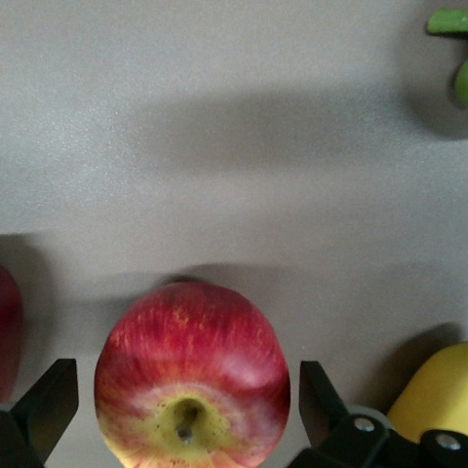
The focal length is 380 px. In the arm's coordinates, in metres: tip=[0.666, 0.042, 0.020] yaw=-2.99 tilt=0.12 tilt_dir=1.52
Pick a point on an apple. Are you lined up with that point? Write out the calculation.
Apple: at (192, 392)
Where the gripper would land: (188, 381)
Offset right in the picture ≈ 0.005 m
Offset up in the picture ≈ 0.022 m, ignoring height (the point only appears below the landing spot because of the viewpoint)
Picture right, in the arm's axes = (cos(yaw), sin(yaw)) = (cos(-2.99), sin(-2.99)) = (-0.989, -0.151)
Picture up, in the arm's axes = (-sin(yaw), cos(yaw)) = (0.151, -0.989)
Move = offset right × picture right + offset up × picture up = 0.005 × (-0.989, -0.151) + 0.022 × (0.151, -0.989) = (-0.002, -0.023) m
Goal = tip + move = (0.666, 0.042) + (-0.002, -0.023) = (0.664, 0.019) m
Length of the move = √((-0.002)² + (-0.023)²) = 0.023 m
Lined up (within 0.02 m)? 0.023 ≥ 0.02, so no
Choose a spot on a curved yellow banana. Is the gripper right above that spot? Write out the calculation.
Curved yellow banana: at (465, 390)
Where the gripper would land: (188, 381)
Offset right in the picture ≈ 0.117 m
Offset up in the picture ≈ -0.002 m
Picture right, in the arm's axes = (cos(yaw), sin(yaw)) = (cos(-2.99), sin(-2.99)) = (-0.989, -0.151)
Picture up, in the arm's axes = (-sin(yaw), cos(yaw)) = (0.151, -0.989)
Move = offset right × picture right + offset up × picture up = 0.117 × (-0.989, -0.151) + (-0.002) × (0.151, -0.989) = (-0.116, -0.016) m
Goal = tip + move = (0.666, 0.042) + (-0.116, -0.016) = (0.550, 0.026) m
Length of the move = √((-0.116)² + (-0.016)²) = 0.117 m
Lined up (within 0.02 m)? 0.117 ≥ 0.02, so no
